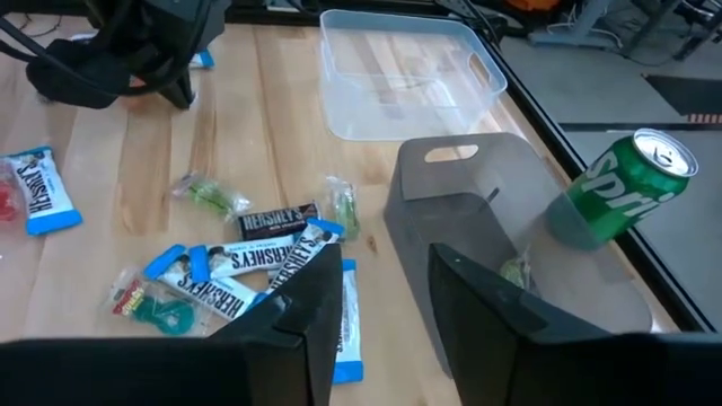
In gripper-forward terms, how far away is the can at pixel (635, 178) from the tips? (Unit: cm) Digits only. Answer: 19.3
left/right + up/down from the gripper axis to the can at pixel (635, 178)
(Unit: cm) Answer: right by 21.8, then down by 3.4
